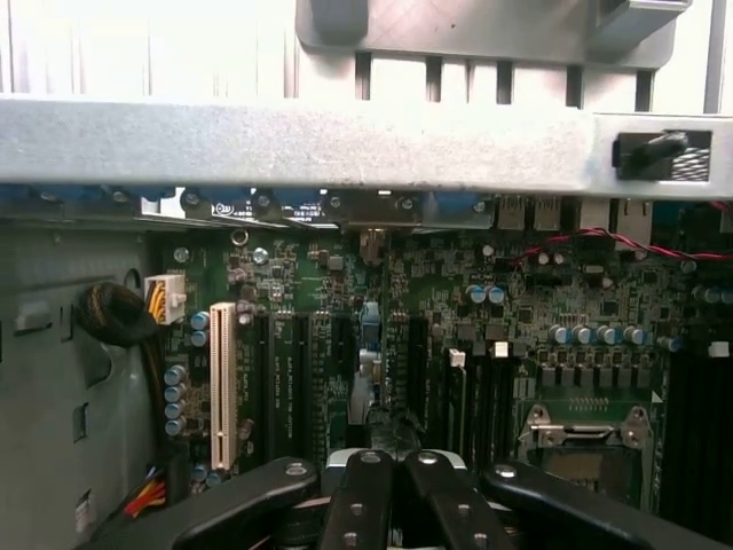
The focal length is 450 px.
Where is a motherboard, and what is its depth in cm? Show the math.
Location: (522, 338)
Opposite edges: (164, 342), (674, 357)
Size in pixels = sqrt((674 - 164)^2 + (357 - 342)^2) = 510 px
Actual size ≈ 27.7 cm
Distance = focal length * actual size / size in pixels = 450 * 27.7 / 510 = 24.4 cm
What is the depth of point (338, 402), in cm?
24.5
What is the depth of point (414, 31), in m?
0.245
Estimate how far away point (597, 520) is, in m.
0.082
